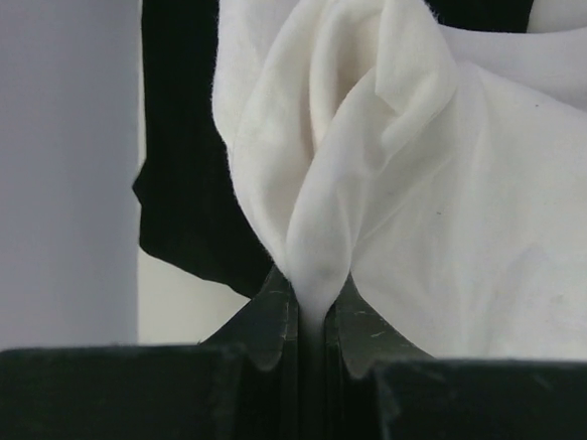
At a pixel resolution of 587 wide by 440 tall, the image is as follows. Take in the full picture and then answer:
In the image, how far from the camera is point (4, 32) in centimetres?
35.7

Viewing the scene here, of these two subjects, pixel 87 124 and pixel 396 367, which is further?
pixel 87 124

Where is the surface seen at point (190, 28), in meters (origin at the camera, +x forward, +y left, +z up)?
(0.317, 0.075, 0.139)

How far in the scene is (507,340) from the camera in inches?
8.04

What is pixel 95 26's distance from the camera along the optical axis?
1.360 feet

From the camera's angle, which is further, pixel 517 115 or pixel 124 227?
pixel 124 227

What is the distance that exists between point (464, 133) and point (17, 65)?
36.5cm

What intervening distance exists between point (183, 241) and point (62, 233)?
0.160 metres

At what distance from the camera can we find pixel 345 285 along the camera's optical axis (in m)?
0.115

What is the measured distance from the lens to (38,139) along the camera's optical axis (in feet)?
1.278

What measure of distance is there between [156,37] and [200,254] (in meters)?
0.167

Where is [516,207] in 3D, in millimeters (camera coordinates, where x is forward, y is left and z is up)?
(195, -102, 6)

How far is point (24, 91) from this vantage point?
375 mm

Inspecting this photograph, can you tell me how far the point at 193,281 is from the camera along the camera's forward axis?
0.374m

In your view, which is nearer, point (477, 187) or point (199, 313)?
point (477, 187)

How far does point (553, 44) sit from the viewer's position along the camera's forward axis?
7.60 inches

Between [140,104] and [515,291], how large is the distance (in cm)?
39.9

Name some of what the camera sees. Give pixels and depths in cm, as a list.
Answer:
- black t-shirt (180, 173): 33.2 cm
